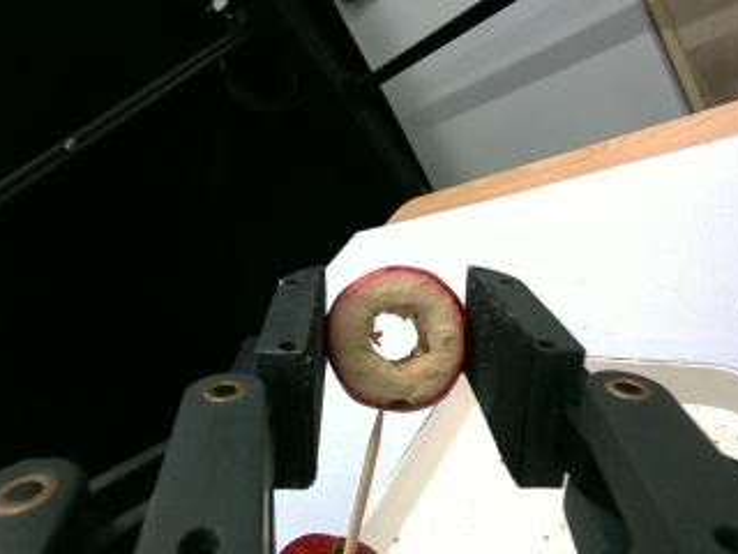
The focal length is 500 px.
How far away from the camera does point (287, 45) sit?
1.287 meters

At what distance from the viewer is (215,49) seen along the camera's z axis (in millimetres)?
1193

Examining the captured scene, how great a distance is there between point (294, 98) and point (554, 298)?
1199mm

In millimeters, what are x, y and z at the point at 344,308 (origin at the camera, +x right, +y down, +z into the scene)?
(-4, 5, 83)

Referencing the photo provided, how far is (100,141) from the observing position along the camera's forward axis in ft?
3.472

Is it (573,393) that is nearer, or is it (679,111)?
(573,393)

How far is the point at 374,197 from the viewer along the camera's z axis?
1.521 metres

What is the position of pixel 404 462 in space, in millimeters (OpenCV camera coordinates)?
(18, 95, 257)

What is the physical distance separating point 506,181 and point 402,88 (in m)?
1.345

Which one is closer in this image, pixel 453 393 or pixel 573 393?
pixel 573 393

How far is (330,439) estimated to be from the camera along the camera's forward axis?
0.343 m

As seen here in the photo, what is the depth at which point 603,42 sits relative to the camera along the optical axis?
135.2cm

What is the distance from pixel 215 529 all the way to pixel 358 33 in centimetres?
175.5

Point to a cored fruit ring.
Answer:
(397,338)

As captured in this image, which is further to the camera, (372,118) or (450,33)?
(372,118)

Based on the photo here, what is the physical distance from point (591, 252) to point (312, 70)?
1161 mm

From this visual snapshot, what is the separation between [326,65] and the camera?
1320 millimetres

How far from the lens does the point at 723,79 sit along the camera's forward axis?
4.807ft
